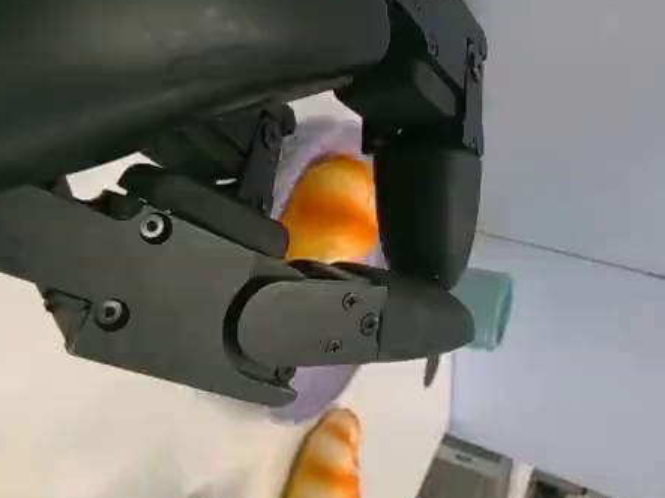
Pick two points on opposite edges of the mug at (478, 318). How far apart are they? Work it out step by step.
Actual span: about 7.9 cm
Endpoints: (473, 349), (486, 270)
Span in pixels = sqrt((486 - 473)^2 + (349 - 270)^2) = 80 px
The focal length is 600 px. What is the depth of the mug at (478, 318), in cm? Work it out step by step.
Depth = focal length * actual span / span in pixels = 600 * 7.9 / 80 = 59.2 cm
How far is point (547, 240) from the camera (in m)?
0.650
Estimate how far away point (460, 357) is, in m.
0.807
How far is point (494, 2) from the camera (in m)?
0.566
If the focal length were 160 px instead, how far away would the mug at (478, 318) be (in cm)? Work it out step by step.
Depth = focal length * actual span / span in pixels = 160 * 7.9 / 80 = 15.8 cm
